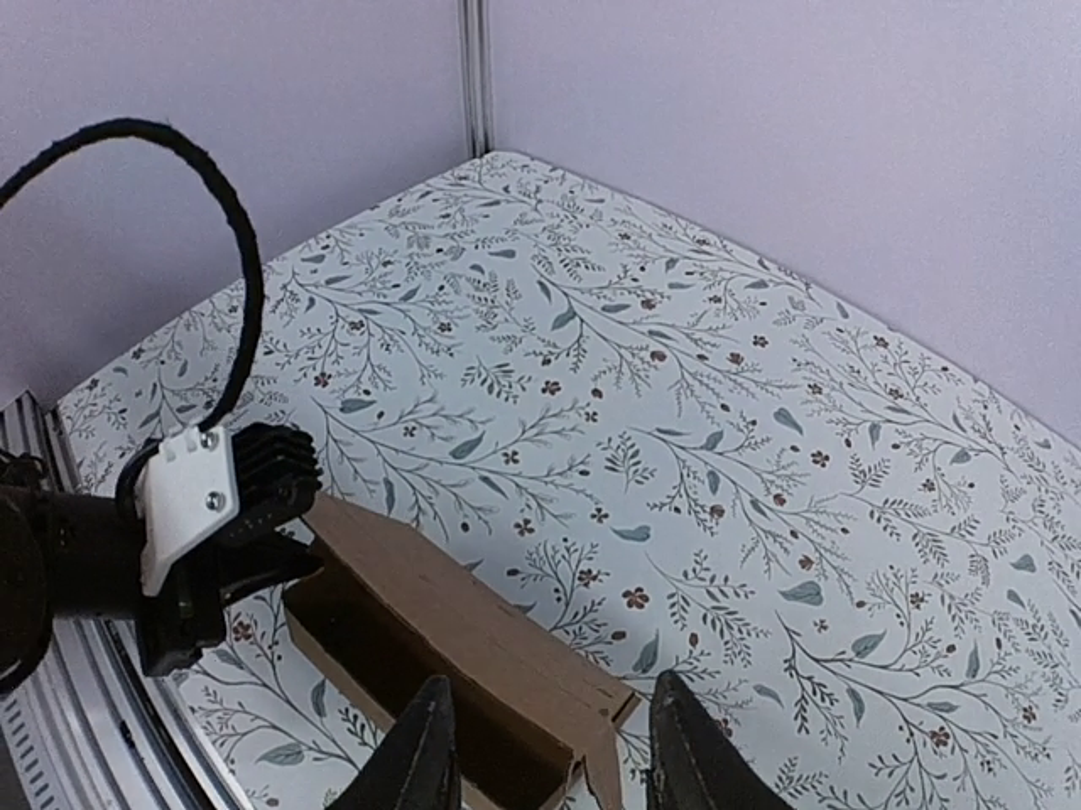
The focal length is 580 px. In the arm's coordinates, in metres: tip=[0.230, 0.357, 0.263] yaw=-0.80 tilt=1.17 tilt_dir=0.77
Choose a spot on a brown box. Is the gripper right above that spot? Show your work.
Brown box: pixel (365, 640)
Going straight down, the gripper lands at: (555, 790)
Gap right in the picture ≈ -0.109 m
Gap up in the picture ≈ 0.082 m
Picture right, in the arm's axes = (cos(yaw), sin(yaw)) = (cos(-0.80), sin(-0.80)) = (0.697, -0.717)
Picture up, in the arm's axes = (-sin(yaw), cos(yaw)) = (0.717, 0.697)
Move = gap right × picture right + gap up × picture up = -0.109 × (0.697, -0.717) + 0.082 × (0.717, 0.697) = (-0.017, 0.135) m
Goal = tip + move = (0.230, 0.357) + (-0.017, 0.135) = (0.213, 0.492) m
Distance to move = √((-0.017)² + 0.135²) = 0.136 m
Lined up (within 0.02 m)? 0.136 ≥ 0.02, so no
